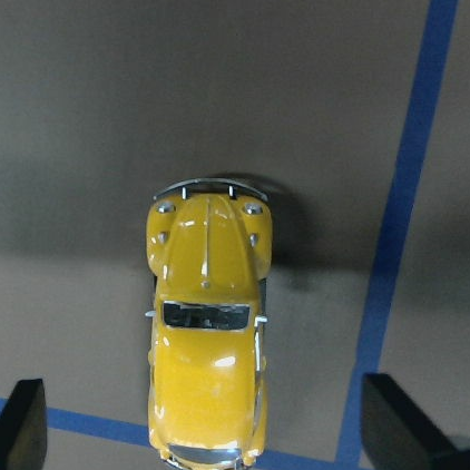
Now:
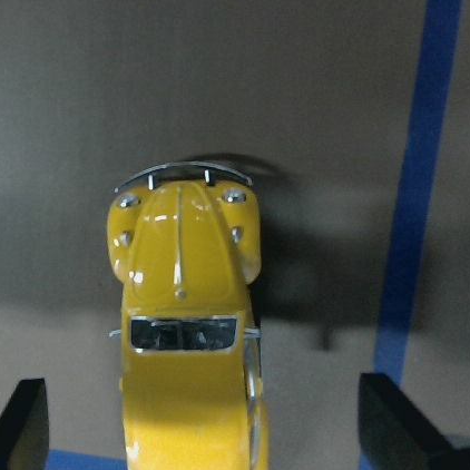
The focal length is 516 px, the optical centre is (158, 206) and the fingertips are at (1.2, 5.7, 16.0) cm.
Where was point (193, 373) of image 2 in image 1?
[213, 348]
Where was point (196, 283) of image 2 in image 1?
[219, 277]
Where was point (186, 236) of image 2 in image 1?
[212, 239]
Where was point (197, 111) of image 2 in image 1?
[226, 138]
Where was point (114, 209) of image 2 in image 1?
[153, 213]
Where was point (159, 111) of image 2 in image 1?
[194, 135]
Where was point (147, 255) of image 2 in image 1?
[180, 252]
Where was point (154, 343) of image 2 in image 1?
[181, 322]
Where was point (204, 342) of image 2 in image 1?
[223, 324]
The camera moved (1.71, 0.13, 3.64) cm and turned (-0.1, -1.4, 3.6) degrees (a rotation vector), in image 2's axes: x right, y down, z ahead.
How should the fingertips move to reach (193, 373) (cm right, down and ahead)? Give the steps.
Match in image 1: (213, 348)
Lens distortion: small
Corrected for the turn = (213, 348) rotated by (0.1, 1.4, -3.6) degrees = (235, 343)
Shift in x = 235 - 193 = 42 px
Pixels from centre = 235 - 158 = 77 px
Depth = (focal length * move right - pixels from centre * move ahead) / shift = (516 * 1.71 - 77 * 3.64) / 42 = (882.36 - 280.28) / 42 = 602.08 / 42 = 14.3 cm
Right of the camera = (x - centre x) * depth / focal length = (193 - 158) * 14.3 / 516 = 1.0 cm
Down from the camera = (y - centre y) * depth / focal length = (373 - 206) * 14.3 / 516 = 4.6 cm
Offset = (right, down, depth) - fingertips = (1.0, 4.6, 14.3) - (1.2, 5.7, 16.0) = (-0.2, -1.1, -1.7) cm
Between the fingers? maybe
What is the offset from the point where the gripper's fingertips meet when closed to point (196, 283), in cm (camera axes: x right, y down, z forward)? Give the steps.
Match in image 1: (219, 277)
Lens distortion: small
Corrected for the turn = (219, 277) rotated by (0.1, 1.4, -3.6) degrees = (236, 272)
Shift in x = 236 - 196 = 40 px
Pixels from centre = 236 - 158 = 78 px
Depth = (focal length * move right - pixels from centre * move ahead) / shift = (516 * 1.71 - 78 * 3.64) / 40 = (882.36 - 283.92) / 40 = 598.44 / 40 = 15.0 cm
Right of the camera = (x - centre x) * depth / focal length = (196 - 158) * 15.0 / 516 = 1.1 cm
Down from the camera = (y - centre y) * depth / focal length = (283 - 206) * 15.0 / 516 = 2.2 cm
Offset = (right, down, depth) - fingertips = (1.1, 2.2, 15.0) - (1.2, 5.7, 16.0) = (-0.1, -3.5, -1.0) cm
Between the fingers? no
